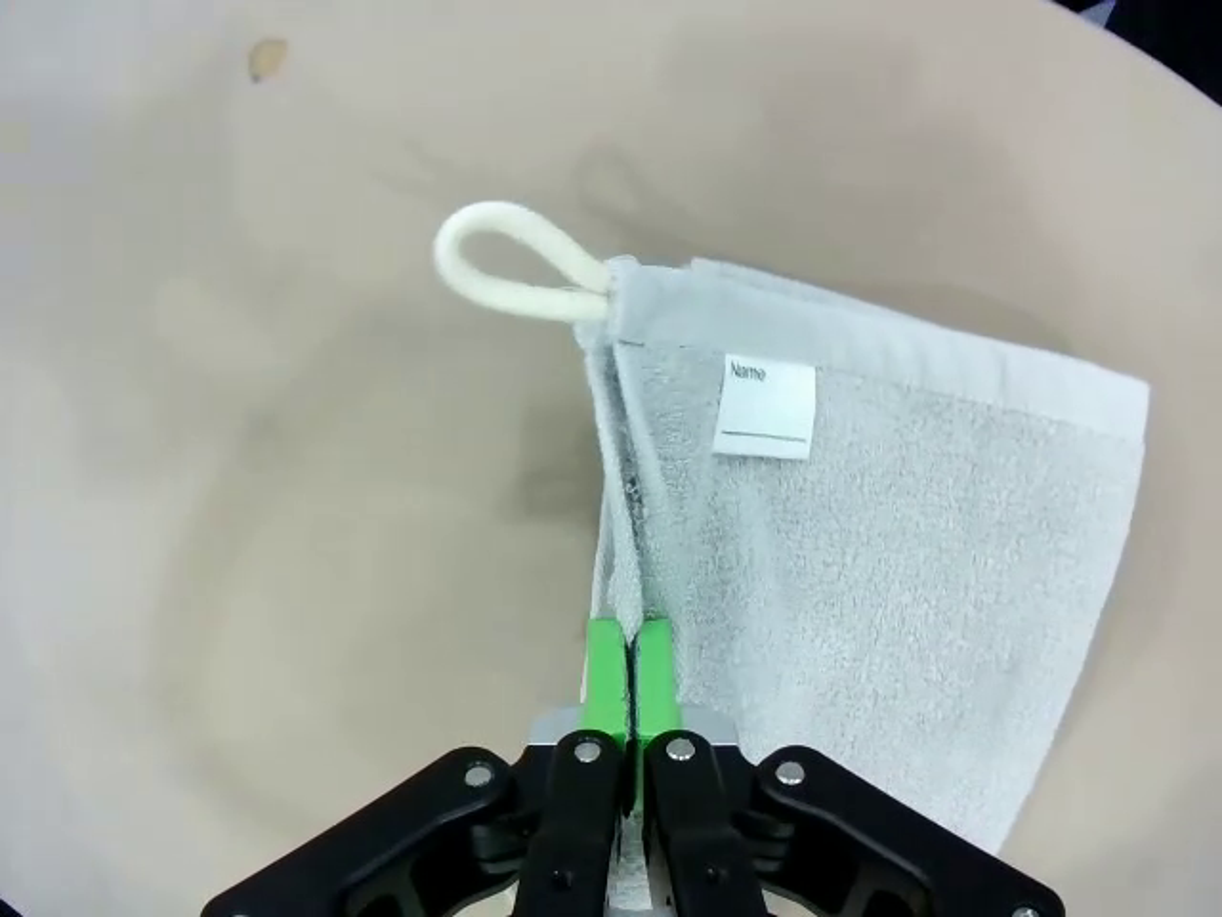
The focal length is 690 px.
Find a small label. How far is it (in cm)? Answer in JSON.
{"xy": [766, 407], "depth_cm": 17.2}
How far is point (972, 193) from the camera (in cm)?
18.9
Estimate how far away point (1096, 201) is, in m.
0.185
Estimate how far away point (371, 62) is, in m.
0.194
